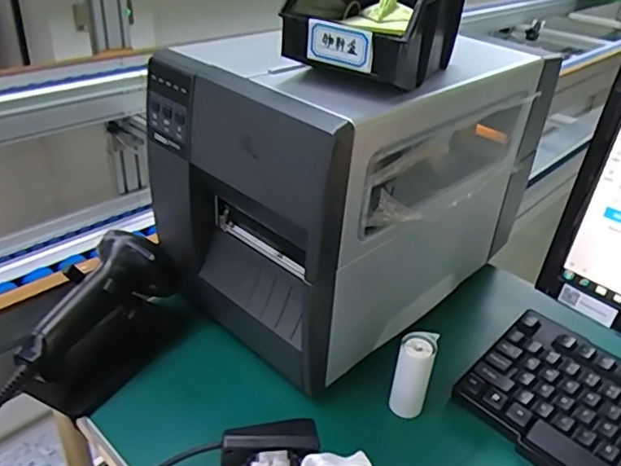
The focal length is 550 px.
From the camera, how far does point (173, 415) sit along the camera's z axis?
613 mm

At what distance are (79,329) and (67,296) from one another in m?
0.038

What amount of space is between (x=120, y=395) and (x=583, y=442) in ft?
1.474

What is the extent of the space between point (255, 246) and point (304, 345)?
127mm

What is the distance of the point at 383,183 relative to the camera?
44.0 cm

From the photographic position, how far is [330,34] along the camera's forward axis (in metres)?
0.396

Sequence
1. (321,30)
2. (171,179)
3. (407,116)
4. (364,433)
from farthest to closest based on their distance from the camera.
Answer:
1. (171,179)
2. (364,433)
3. (407,116)
4. (321,30)

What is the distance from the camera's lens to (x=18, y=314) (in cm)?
63.1

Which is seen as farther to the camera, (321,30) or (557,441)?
(557,441)

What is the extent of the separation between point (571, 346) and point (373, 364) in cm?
20.3

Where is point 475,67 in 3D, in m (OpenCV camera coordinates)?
(0.163, -0.164, 0.545)

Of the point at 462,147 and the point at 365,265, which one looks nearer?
the point at 365,265

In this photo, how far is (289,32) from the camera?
414 millimetres

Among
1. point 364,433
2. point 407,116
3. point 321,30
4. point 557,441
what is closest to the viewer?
point 321,30

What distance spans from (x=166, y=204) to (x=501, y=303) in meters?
0.527

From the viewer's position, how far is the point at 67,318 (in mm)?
554

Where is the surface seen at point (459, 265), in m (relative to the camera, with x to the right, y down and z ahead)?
(0.192, 0.042, 0.709)

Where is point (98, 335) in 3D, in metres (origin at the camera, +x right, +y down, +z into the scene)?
(-0.230, 0.111, 0.599)

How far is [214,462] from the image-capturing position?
435mm

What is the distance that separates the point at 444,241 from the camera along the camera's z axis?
0.612m

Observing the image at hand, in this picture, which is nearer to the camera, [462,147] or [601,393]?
[601,393]

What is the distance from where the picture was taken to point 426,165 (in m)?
0.668
